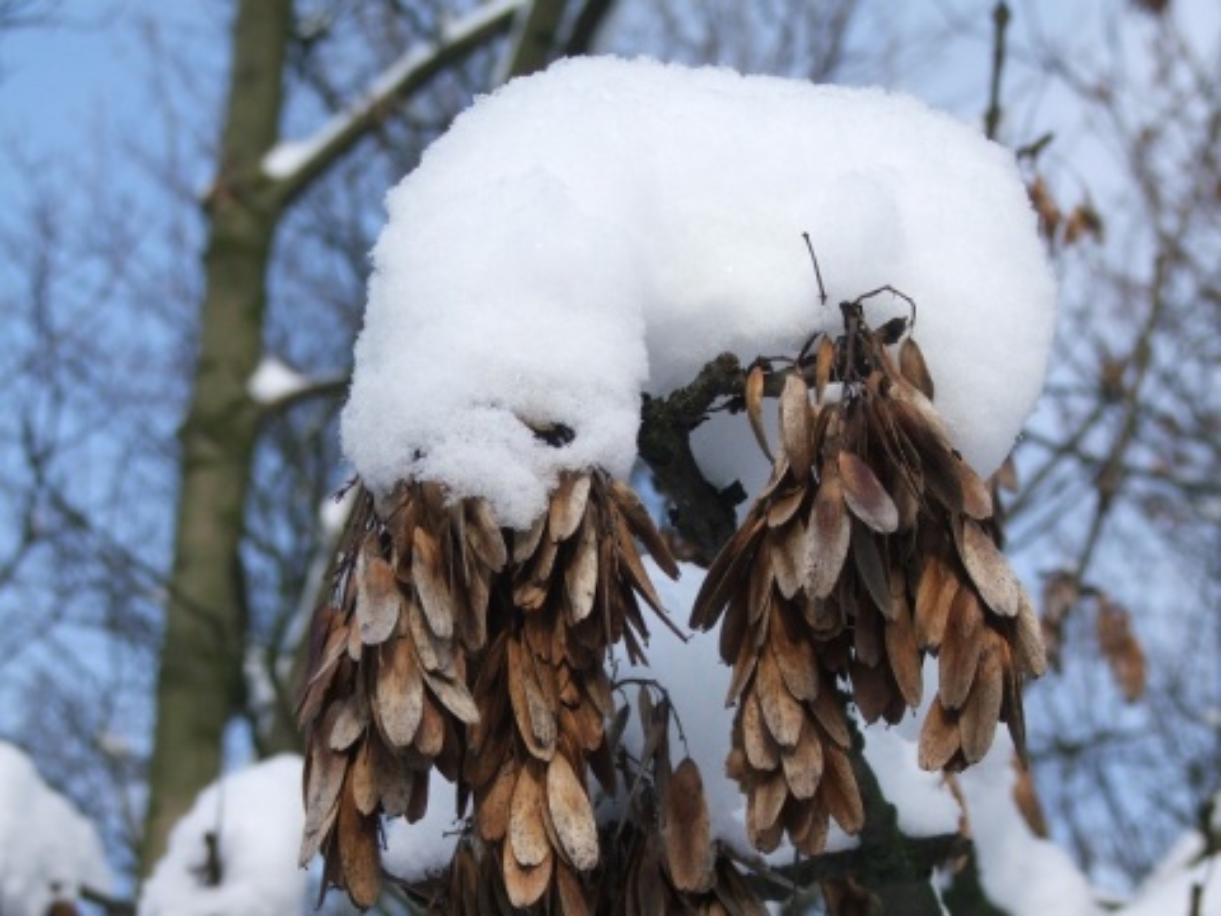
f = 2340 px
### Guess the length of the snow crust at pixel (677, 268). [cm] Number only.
18.6

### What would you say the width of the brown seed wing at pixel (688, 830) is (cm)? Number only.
1.3

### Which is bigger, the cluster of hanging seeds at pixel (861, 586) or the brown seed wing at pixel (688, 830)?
cluster of hanging seeds

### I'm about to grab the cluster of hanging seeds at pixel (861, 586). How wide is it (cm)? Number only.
8.0

